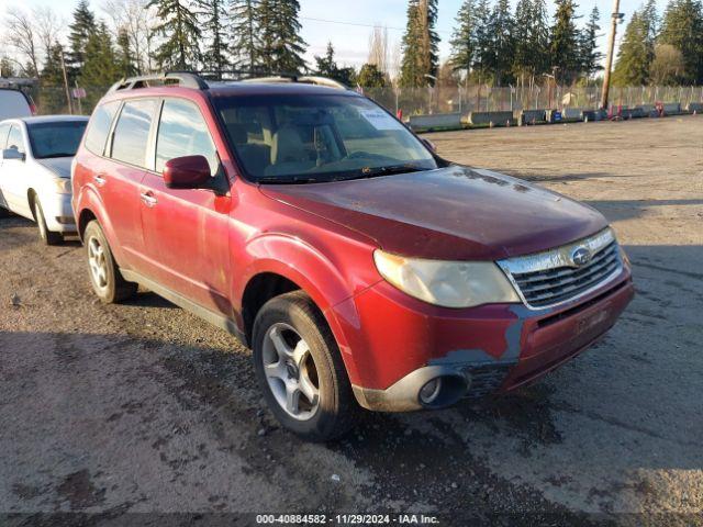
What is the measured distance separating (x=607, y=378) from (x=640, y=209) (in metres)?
6.03

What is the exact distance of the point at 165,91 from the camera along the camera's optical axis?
406 cm

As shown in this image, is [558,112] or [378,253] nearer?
[378,253]

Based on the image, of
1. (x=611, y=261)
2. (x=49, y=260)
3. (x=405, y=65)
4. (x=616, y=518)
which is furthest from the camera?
(x=405, y=65)

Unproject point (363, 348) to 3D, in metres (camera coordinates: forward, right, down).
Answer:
(2.48, 0.05, 0.38)

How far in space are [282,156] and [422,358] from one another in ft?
5.58

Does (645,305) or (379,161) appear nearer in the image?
(379,161)

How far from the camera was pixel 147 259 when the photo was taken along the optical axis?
4.17m

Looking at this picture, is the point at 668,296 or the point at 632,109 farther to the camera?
the point at 632,109

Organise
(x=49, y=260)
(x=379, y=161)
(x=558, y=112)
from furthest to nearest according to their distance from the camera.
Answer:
(x=558, y=112)
(x=49, y=260)
(x=379, y=161)

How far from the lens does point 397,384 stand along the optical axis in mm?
2445

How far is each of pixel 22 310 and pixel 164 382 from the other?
228cm

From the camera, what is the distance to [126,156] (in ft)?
14.4

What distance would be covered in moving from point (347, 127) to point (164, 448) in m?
2.39

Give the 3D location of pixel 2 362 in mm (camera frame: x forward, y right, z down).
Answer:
(4039, -2534, 722)

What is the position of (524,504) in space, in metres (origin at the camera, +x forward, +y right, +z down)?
(2.50, 0.78, 1.09)

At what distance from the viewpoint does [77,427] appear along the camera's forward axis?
3191 millimetres

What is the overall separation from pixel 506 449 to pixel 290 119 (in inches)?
95.8

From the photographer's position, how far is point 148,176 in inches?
158

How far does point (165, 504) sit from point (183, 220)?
175 cm

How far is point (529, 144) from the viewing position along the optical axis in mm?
21656

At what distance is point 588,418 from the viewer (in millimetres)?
3141

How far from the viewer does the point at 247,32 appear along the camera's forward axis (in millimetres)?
55906
